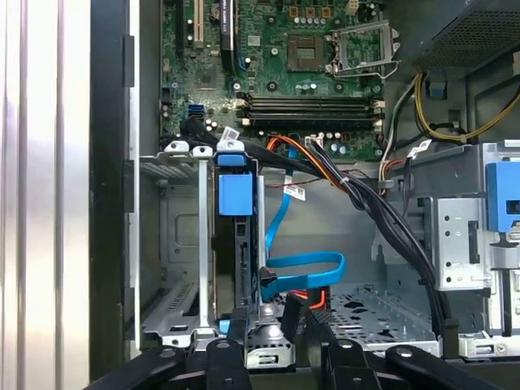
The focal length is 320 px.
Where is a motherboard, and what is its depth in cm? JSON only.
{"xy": [253, 67], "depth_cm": 35.3}
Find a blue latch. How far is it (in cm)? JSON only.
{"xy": [502, 174], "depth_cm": 20.5}
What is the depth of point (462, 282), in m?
0.210
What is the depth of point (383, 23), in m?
0.339
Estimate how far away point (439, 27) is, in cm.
27.1
